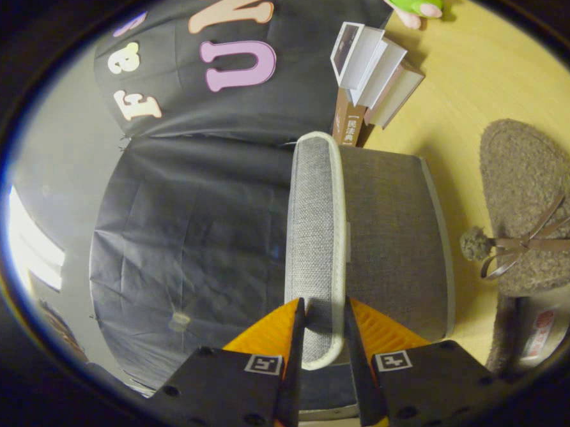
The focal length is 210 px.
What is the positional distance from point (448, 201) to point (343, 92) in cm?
36.9

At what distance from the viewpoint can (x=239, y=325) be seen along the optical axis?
729 mm

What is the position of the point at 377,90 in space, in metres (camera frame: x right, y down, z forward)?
(0.149, -0.251, 0.281)

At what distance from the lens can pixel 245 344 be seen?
8.2 centimetres

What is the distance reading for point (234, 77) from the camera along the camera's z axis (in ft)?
2.312

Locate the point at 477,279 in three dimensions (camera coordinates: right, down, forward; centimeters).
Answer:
(19.1, 7.8, 13.6)

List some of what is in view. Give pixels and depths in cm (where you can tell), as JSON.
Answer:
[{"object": "fuzzy brown shoe", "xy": [526, 191]}, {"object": "grey storage box", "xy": [395, 242], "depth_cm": 17.8}, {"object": "yellow wooden worktop", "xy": [485, 76]}]

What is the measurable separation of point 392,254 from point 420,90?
0.970 feet

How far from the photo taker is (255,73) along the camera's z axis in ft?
2.234

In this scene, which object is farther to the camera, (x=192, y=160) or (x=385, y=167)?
(x=192, y=160)

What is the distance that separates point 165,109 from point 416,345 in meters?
1.327

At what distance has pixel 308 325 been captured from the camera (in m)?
0.129

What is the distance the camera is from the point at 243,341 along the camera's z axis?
0.279 feet

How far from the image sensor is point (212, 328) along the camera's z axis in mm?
724

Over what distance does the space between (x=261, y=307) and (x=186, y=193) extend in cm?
67.8

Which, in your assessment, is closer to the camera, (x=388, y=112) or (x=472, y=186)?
(x=472, y=186)

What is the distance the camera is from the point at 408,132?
281mm

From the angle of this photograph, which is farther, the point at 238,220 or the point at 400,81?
the point at 238,220
